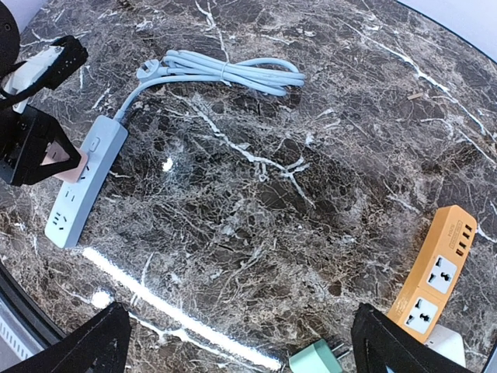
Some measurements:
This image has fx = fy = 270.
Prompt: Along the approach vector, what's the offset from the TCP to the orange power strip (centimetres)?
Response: 9.0 cm.

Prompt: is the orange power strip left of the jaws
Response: No.

